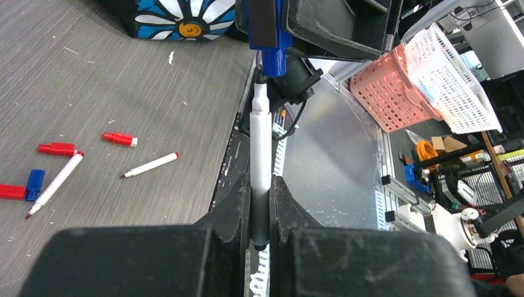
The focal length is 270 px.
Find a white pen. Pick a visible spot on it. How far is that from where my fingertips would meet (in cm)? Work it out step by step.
Where the fingertips would meet: pixel (257, 182), depth ~ 14.9 cm
White pen: pixel (153, 164), depth ~ 37.4 cm
Ahead = object depth - fingertip depth = 37.4 - 14.9 = 22.5 cm
Right of the fingertips ~ -15.0 cm
Down from the fingertips ~ 0.2 cm
Total distance = sqrt(ahead**2 + right**2 + down**2) = sqrt(22.5**2 + (-15.0)**2 + 0.2**2) = 27.0 cm
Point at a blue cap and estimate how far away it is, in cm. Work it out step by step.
Pixel: (35, 182)
Edges: (30, 201), (38, 169)
Size in the image = sqrt((38 - 30)**2 + (201 - 169)**2) = 33 px
True size ~ 3.4 cm
Depth = focal length * true size / size in the image = 270 * 3.4 / 33 = 27.8 cm
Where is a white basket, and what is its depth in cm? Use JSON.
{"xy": [441, 75], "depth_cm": 72.2}
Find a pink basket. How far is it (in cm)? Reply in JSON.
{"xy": [397, 105], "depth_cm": 83.3}
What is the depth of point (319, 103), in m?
0.731
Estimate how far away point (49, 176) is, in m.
0.299
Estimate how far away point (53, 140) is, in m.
0.315
